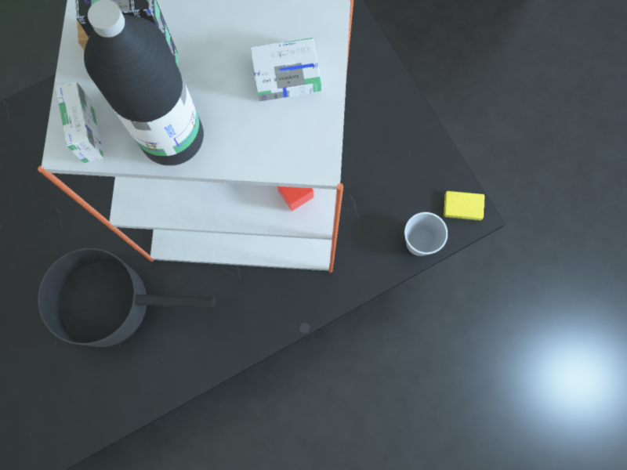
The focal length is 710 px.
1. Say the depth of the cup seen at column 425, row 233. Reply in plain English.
Close to 1.59 metres.
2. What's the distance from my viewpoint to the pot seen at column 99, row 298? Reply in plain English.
Looks like 1.56 metres.
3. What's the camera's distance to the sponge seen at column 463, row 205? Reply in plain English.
The sponge seen at column 463, row 205 sits about 1.58 metres away.
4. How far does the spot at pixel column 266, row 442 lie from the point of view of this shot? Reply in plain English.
That's 2.17 metres.
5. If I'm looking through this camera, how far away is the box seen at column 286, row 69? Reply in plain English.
0.95 metres from the camera.
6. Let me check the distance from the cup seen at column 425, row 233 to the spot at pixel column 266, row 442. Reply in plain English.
About 0.96 metres, straight-line.
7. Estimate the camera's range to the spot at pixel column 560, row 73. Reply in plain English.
Roughly 2.44 metres.
